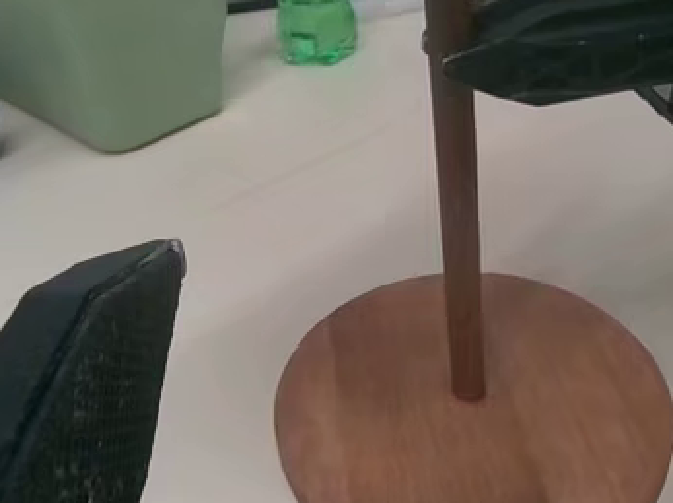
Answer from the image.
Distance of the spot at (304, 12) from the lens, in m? 0.565
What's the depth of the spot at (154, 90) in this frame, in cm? 48.2
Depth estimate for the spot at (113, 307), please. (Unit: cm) 8.1
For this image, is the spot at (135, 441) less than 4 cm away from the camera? no
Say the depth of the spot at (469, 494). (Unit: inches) 9.6
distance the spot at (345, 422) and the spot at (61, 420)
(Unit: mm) 212
